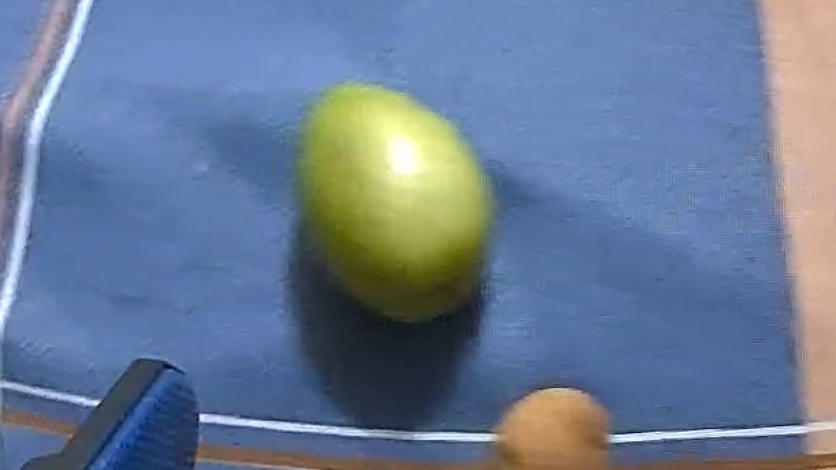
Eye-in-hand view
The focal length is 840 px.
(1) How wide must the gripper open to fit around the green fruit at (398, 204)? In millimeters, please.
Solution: ~40 mm
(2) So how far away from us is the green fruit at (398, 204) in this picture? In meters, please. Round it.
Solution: ~0.16 m
